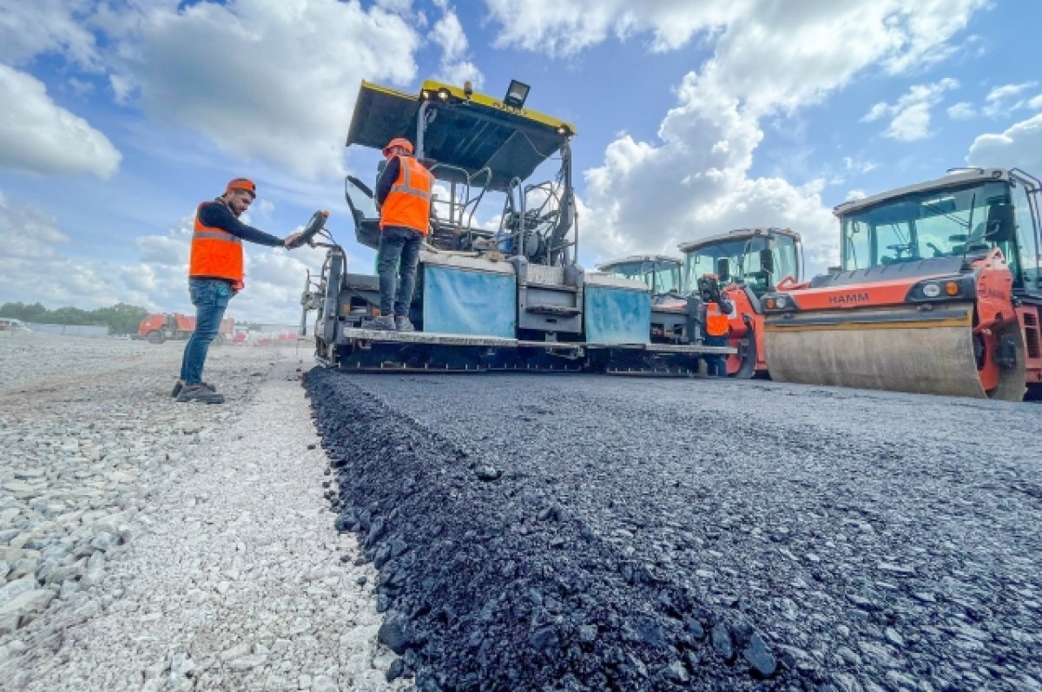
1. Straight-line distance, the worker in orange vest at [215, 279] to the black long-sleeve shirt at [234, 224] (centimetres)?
About 44.6 cm.
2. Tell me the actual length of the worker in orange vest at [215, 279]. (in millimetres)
About 1757 mm.
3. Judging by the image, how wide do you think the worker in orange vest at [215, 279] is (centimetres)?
About 43.4 cm.
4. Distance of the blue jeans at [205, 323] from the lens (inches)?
About 164.2 in.
